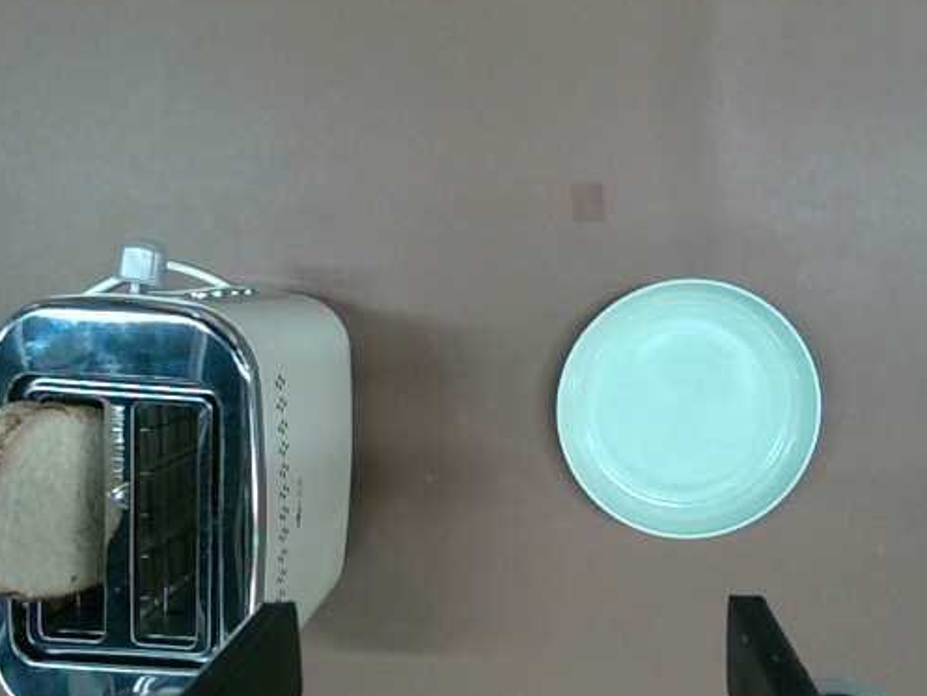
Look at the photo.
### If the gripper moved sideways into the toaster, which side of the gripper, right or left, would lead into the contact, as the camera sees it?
Left.

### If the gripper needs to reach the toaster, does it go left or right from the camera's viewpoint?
Left.

